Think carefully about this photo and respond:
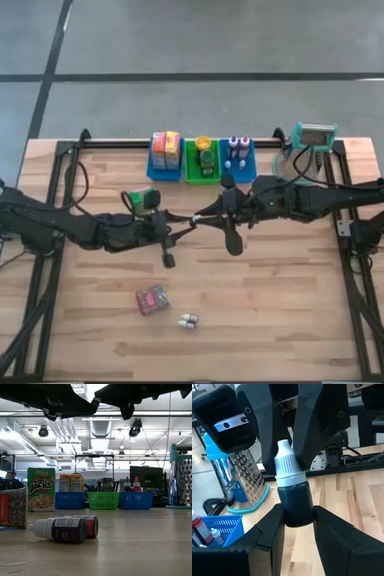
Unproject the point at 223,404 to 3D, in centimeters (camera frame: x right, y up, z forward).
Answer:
(-6.0, 7.0, 15.9)

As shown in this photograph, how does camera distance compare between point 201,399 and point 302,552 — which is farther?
point 302,552

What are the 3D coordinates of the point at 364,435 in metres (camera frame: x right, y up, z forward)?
(0.351, 0.206, 0.807)

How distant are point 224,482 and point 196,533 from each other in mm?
157

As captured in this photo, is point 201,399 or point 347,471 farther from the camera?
point 347,471

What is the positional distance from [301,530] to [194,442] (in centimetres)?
588.2

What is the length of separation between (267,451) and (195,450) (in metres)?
5.80

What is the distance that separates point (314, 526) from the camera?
99 millimetres

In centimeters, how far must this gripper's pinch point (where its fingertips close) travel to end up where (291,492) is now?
2.4

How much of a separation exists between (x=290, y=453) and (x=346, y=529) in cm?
4.7

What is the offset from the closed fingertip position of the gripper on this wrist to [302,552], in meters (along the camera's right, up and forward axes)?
(0.022, -0.127, 0.237)

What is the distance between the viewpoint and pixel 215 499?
56.8cm

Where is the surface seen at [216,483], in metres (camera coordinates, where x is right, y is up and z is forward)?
(-1.235, -0.060, 2.955)

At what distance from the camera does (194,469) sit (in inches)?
152.91

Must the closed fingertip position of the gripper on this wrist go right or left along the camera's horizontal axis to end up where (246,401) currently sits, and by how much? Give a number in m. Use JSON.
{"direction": "left", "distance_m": 0.039}

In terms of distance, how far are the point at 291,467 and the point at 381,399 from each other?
0.11 meters

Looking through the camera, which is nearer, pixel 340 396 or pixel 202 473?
pixel 340 396

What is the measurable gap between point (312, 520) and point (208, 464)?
167.93 inches

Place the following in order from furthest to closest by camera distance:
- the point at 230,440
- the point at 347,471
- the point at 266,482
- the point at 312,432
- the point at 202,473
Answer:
the point at 202,473 > the point at 266,482 > the point at 347,471 > the point at 230,440 > the point at 312,432

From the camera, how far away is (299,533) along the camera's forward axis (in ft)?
1.30

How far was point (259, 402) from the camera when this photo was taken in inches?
4.81

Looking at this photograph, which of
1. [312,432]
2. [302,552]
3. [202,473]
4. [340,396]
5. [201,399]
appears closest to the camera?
[312,432]

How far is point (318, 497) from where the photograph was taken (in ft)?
1.60

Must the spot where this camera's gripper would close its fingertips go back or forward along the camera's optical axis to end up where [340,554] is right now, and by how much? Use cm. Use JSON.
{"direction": "back", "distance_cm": 4.3}

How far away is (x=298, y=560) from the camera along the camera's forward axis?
334 millimetres

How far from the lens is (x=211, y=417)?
0.538 ft

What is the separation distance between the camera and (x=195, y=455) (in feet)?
15.89
